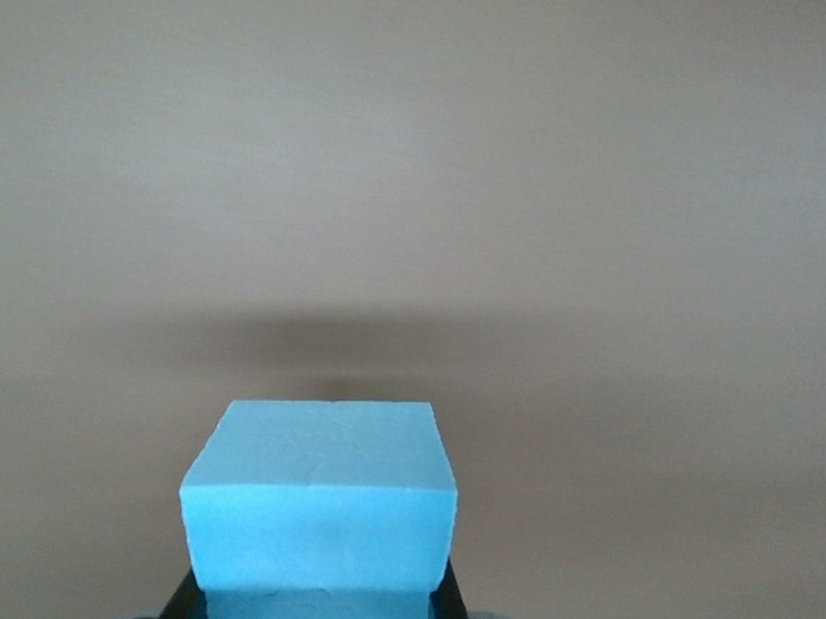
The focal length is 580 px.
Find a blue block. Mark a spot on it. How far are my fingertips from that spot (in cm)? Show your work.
Where the fingertips would meet: pixel (323, 580), depth: about 16.4 cm
Blue block: pixel (320, 503), depth: about 13.4 cm
Forward = object depth - fingertip depth = 13.4 - 16.4 = -3.0 cm
Right of the fingertips: about 0.1 cm
Down from the fingertips: about -2.9 cm
Straight-line distance = sqrt(forward^2 + right^2 + down^2) = sqrt((-3.0)^2 + 0.1^2 + (-2.9)^2) = 4.2 cm
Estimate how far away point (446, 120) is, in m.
0.265
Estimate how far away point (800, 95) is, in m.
0.271
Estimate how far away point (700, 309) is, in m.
0.291
